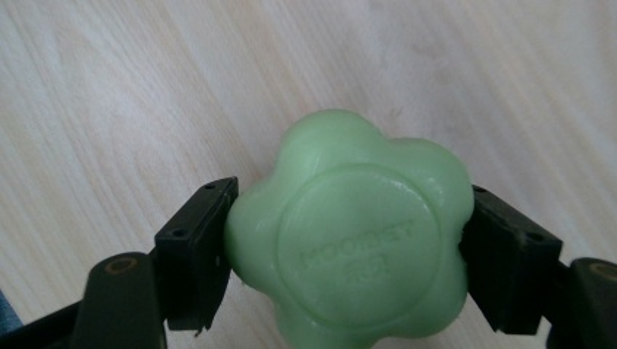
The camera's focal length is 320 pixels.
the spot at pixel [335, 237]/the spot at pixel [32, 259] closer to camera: The spot at pixel [335, 237].
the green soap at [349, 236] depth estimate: 7 cm.
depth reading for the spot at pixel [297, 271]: 7 cm.
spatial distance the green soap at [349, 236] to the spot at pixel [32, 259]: 12 cm.
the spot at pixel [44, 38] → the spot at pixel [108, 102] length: 3 cm.
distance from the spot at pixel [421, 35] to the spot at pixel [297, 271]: 10 cm.
